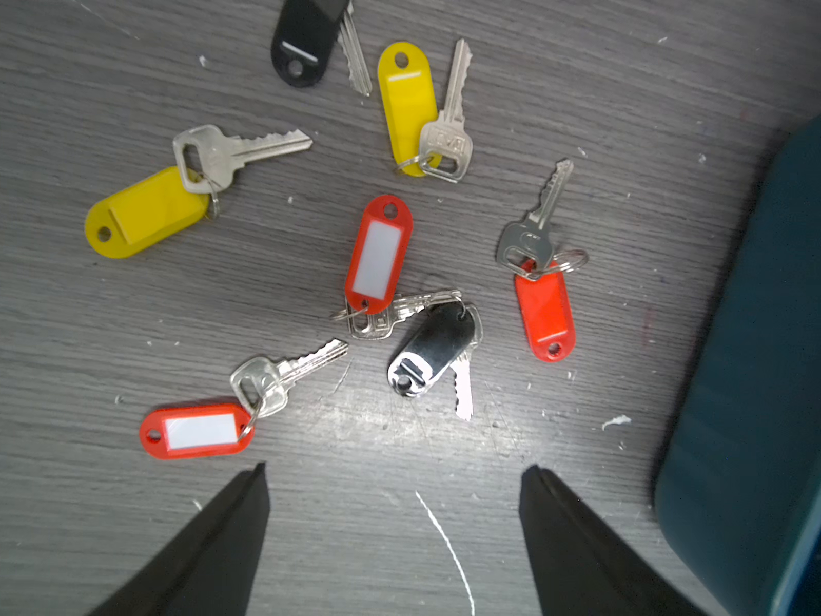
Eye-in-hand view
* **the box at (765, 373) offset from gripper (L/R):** Right by 150 mm.
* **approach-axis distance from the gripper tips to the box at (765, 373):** 46 mm.
